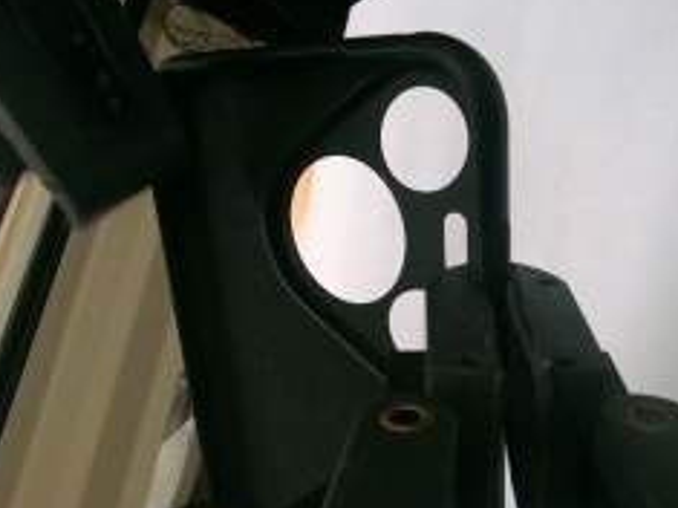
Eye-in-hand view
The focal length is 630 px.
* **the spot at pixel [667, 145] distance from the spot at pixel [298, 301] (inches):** 7.4
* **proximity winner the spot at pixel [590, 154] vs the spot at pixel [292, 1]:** spot at pixel [590, 154]
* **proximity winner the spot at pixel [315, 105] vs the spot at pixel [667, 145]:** spot at pixel [315, 105]
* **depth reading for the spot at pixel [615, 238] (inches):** 10.2
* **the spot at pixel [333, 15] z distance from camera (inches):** 58.5
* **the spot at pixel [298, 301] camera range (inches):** 6.3
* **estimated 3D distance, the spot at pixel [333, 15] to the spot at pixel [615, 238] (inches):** 53.1
